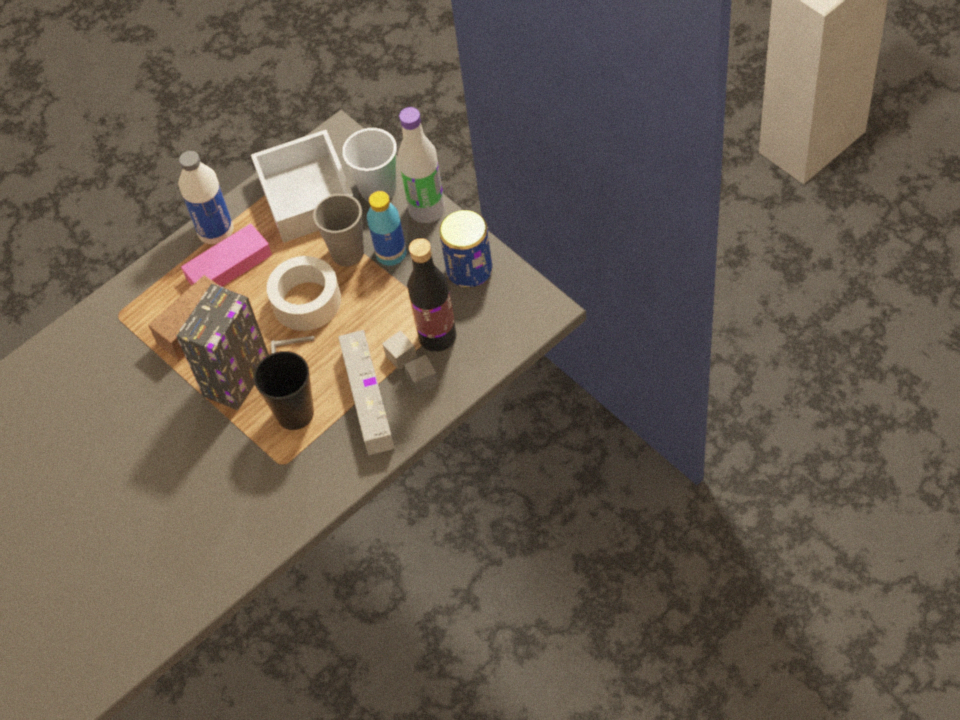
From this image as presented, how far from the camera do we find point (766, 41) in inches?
159.46

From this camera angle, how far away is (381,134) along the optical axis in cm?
266.1

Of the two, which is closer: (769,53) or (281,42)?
(769,53)

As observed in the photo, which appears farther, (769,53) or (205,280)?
(769,53)

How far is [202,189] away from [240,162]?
1.434 meters

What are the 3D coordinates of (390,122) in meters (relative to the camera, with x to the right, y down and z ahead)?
(-0.217, -0.576, 4.016)

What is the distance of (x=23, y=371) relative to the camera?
2591mm

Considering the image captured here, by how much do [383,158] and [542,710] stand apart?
115.1 cm

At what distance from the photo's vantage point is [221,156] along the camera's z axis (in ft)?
13.140

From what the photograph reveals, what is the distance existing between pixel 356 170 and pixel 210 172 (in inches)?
9.00

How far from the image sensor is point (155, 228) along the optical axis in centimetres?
390.5

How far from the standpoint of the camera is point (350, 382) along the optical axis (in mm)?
2474

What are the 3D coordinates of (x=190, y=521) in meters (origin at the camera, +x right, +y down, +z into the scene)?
(-0.424, 0.236, 2.423)

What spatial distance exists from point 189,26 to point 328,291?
1.914 meters

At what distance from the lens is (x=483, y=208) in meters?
3.357

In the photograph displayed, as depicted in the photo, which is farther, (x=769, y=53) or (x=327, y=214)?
(x=769, y=53)

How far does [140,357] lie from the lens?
8.484 ft
